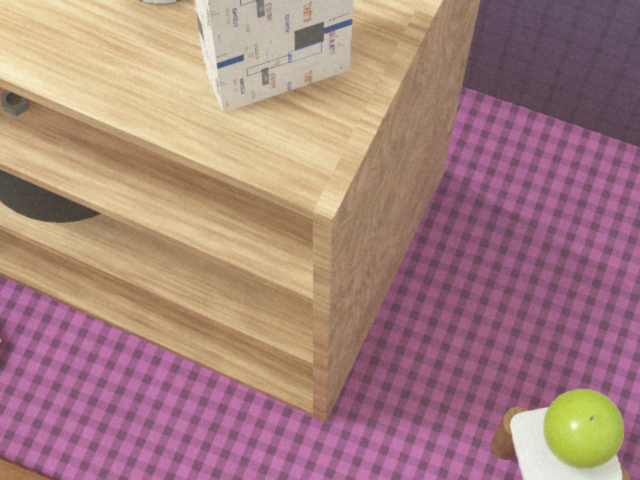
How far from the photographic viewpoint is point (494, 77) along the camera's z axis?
1.818 m

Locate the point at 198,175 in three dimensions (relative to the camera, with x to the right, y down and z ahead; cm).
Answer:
(-9.5, -5.1, 99.5)

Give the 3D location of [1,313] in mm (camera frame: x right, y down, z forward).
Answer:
(-327, 75, 1305)

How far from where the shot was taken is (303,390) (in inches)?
49.62

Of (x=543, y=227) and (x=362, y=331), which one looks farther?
(x=543, y=227)

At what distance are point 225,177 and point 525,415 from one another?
1.563 ft

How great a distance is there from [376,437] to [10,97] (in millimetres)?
495

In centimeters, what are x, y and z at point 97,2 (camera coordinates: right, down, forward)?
(-15.2, -16.2, 86.7)

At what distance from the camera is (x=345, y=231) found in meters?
0.875

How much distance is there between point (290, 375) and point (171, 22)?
0.499 meters

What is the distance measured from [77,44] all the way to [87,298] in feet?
1.603

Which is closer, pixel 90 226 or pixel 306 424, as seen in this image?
pixel 90 226

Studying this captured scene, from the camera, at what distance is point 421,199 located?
4.152 ft

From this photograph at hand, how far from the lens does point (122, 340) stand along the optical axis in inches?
50.95

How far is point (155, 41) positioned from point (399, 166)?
9.53 inches

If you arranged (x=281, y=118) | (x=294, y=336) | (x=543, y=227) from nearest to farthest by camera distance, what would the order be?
1. (x=281, y=118)
2. (x=294, y=336)
3. (x=543, y=227)

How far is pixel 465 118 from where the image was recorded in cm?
139.6

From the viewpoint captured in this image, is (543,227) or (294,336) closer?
(294,336)

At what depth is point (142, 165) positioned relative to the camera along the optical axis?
3.274 ft

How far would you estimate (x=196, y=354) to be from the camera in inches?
50.17

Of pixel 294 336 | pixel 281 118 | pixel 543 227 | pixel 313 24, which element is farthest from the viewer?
pixel 543 227

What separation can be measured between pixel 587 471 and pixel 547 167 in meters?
0.363

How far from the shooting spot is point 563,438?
1.108m
